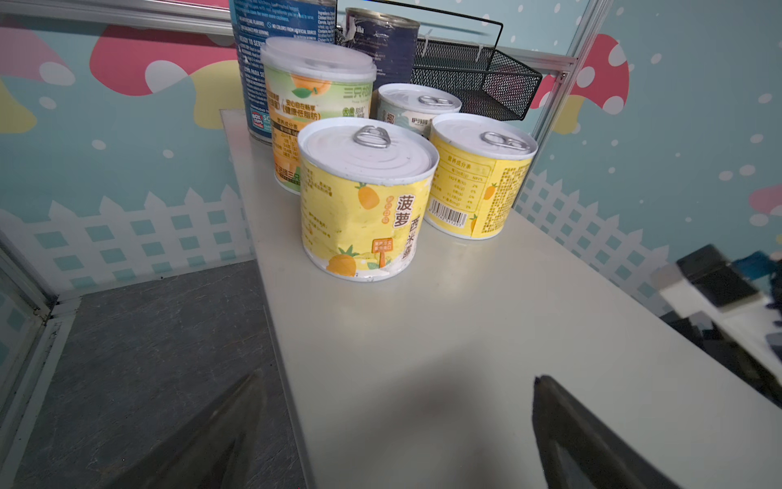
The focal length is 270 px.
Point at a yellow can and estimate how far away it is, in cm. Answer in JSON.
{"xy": [487, 151], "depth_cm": 16.5}
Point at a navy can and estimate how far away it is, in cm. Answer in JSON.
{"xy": [262, 19], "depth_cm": 20.4}
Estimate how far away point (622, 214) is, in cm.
71.9
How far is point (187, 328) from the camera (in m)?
0.478
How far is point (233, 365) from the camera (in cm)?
44.4
